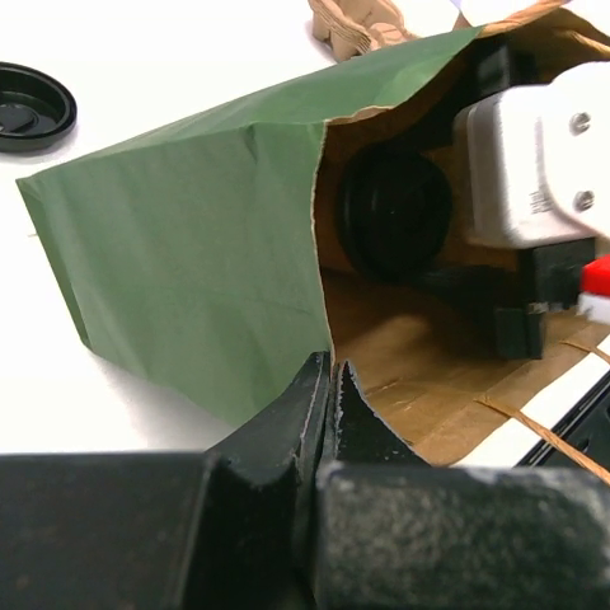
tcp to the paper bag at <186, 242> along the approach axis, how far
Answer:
0.043m
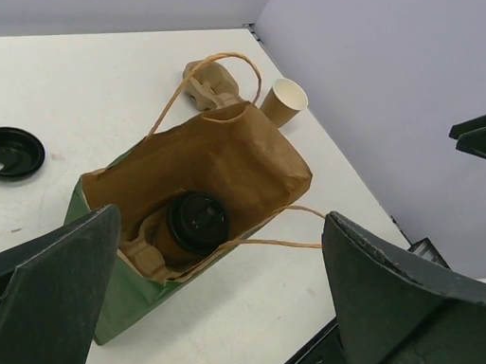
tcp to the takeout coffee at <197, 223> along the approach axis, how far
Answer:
0.169m
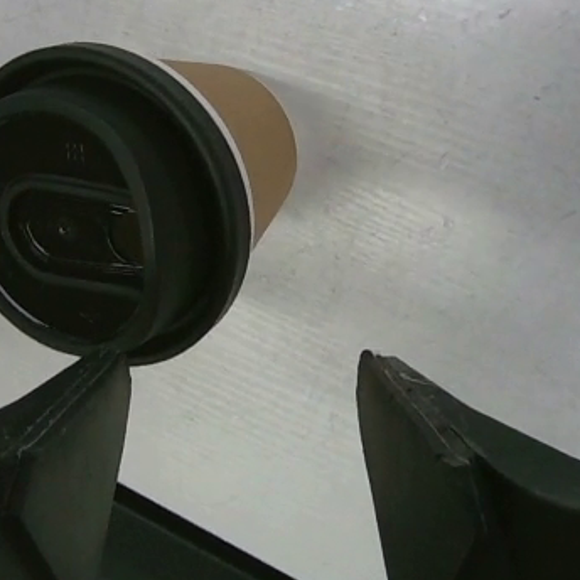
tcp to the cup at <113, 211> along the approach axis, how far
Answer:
0.030m
